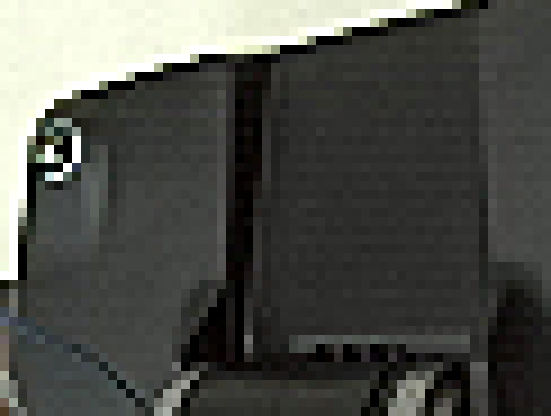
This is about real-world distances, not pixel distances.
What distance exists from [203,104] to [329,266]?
162mm

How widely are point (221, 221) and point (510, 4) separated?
0.248m

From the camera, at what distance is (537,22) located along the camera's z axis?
1.601ft

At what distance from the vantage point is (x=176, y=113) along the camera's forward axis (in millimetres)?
643

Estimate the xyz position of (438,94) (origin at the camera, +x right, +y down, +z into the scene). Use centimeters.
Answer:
(11.2, -7.9, 56.2)

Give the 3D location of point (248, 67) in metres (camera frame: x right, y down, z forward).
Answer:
(-0.021, -0.110, 0.632)

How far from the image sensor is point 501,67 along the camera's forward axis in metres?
0.495

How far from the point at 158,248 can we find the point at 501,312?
10.76 inches

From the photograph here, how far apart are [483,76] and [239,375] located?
233 millimetres

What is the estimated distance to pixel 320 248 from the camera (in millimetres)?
586

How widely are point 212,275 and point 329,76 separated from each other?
0.576 ft

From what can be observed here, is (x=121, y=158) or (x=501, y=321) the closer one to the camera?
(x=501, y=321)

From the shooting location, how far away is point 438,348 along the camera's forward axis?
1.681ft

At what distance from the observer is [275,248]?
1.989ft

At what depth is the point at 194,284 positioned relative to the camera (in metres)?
0.598

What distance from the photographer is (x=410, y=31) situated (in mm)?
591

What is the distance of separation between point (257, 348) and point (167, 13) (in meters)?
0.519

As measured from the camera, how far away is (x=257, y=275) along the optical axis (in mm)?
602

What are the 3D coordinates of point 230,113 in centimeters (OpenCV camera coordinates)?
(-3.4, -7.2, 61.5)
